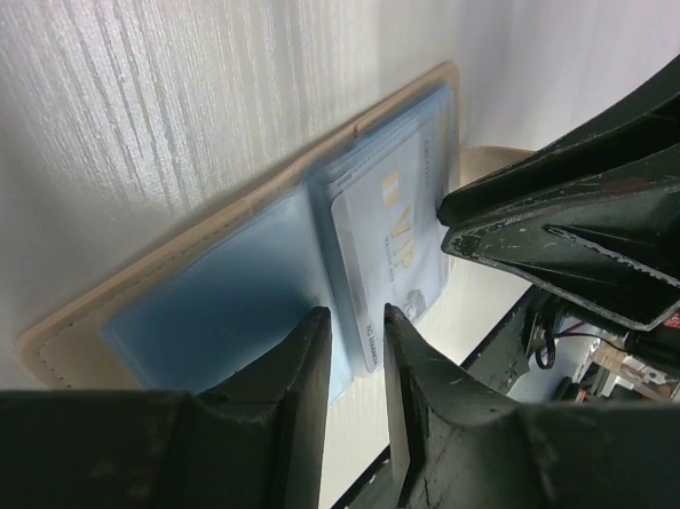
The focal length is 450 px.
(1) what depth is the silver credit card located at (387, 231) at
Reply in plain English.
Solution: The silver credit card located at (387, 231) sits about 15.7 cm away.
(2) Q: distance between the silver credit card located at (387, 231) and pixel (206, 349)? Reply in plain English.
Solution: Around 7.2 cm.
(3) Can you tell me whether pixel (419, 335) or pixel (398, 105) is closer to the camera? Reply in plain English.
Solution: Pixel (419, 335) sits closer.
